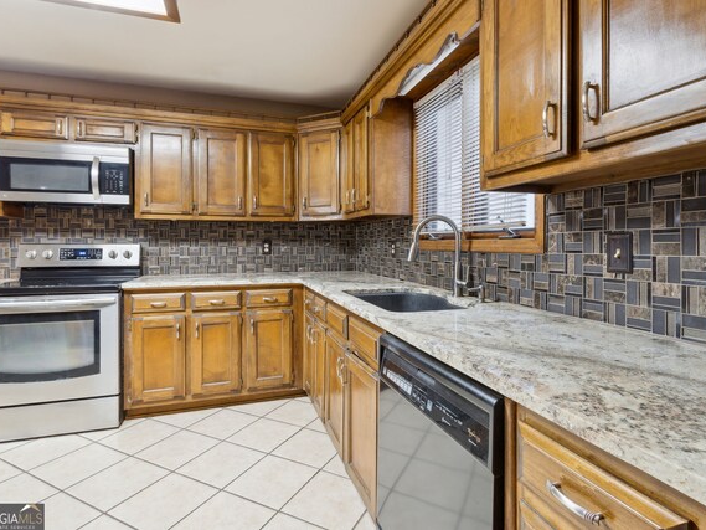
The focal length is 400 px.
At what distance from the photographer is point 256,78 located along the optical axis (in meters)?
3.15

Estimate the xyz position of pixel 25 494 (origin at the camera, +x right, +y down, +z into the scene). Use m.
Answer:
(-1.54, 1.08, 1.92)

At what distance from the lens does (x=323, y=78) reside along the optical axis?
3124 millimetres

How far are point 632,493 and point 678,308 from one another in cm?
77

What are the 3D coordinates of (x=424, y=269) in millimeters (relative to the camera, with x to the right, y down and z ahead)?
(460, 32, 2541)

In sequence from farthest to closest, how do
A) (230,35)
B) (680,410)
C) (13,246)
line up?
1. (13,246)
2. (230,35)
3. (680,410)

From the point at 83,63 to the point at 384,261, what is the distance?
259cm

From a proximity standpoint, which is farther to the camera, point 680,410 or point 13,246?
point 13,246

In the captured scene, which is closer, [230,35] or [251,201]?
[230,35]

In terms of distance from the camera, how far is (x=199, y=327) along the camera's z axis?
113 inches

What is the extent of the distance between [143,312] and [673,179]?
9.54ft

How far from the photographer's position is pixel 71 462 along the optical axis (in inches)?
87.0

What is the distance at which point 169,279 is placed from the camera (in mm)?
3006

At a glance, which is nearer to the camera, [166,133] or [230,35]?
[230,35]

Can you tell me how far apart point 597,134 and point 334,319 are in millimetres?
1526

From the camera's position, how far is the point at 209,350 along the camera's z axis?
114 inches

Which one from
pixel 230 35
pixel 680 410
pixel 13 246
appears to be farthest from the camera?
pixel 13 246

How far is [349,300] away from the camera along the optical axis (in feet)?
6.15

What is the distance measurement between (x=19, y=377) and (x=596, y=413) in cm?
310

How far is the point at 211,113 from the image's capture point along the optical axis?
329 cm

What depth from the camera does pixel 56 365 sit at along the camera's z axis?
256cm

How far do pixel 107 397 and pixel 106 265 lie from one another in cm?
106

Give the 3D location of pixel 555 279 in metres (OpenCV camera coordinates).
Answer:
(0.78, 0.06, 1.53)
